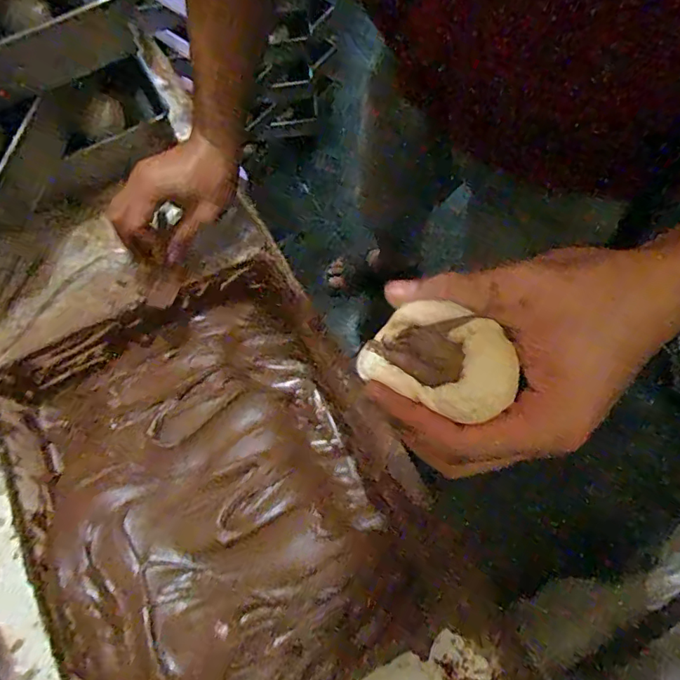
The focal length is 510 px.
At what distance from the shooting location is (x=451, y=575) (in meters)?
0.442

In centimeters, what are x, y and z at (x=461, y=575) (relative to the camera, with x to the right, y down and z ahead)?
(10.8, 21.0, 44.3)

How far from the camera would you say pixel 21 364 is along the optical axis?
1.498 feet

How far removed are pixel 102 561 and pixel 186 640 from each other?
9.5 cm

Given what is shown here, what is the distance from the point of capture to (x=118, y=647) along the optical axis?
38.4cm

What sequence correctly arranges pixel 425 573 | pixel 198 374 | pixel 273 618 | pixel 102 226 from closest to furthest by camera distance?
pixel 273 618 → pixel 425 573 → pixel 198 374 → pixel 102 226

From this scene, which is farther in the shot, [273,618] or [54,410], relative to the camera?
[54,410]

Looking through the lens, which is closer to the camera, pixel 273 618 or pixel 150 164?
pixel 273 618

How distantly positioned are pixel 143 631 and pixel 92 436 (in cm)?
17.9

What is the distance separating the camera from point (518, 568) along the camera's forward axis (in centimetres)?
44.4

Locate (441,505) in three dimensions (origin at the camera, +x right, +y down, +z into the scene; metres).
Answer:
(0.094, 0.154, 0.465)

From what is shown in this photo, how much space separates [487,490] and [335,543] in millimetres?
149

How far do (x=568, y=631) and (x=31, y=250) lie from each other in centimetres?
65.5

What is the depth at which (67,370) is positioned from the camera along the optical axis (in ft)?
1.633

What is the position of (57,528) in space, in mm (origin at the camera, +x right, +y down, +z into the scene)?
(-235, 157, 419)

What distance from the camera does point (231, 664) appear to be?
381mm

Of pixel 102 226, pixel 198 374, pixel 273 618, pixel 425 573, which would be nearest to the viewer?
pixel 273 618

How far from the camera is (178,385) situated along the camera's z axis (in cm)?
48.3

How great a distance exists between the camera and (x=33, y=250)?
1.890 ft

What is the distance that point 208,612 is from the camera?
0.398 m

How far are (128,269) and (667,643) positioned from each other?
0.603m

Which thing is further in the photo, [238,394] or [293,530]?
[238,394]

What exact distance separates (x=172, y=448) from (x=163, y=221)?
211 mm
